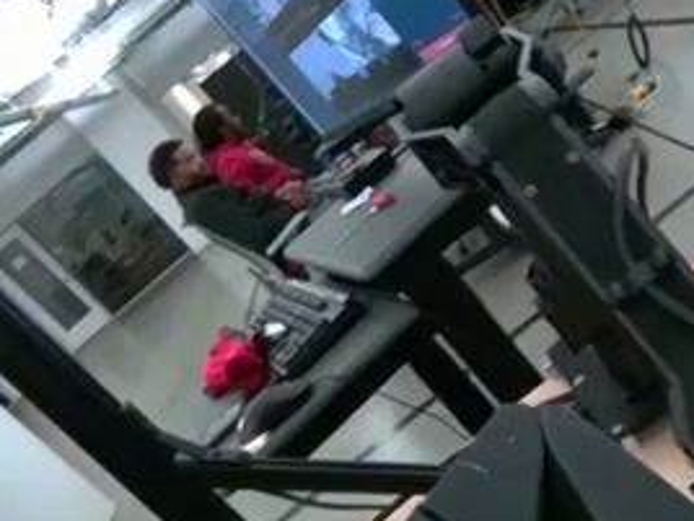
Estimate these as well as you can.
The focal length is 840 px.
What is the depth value of the spot at (514,257)? A rough figure will do. Answer in a sentence. Answer: The spot at (514,257) has a depth from the camera of 3.5 m.
Give me the range from the camera to the spot at (198,29). A rough figure will do. Answer in a sentence. Answer: In camera coordinates, the spot at (198,29) has a depth of 5.0 m.
In this picture, how far from the camera is the spot at (638,86)? A rough figure will do. Answer in a sentence. Answer: Measured from the camera, the spot at (638,86) is 4.2 m away.
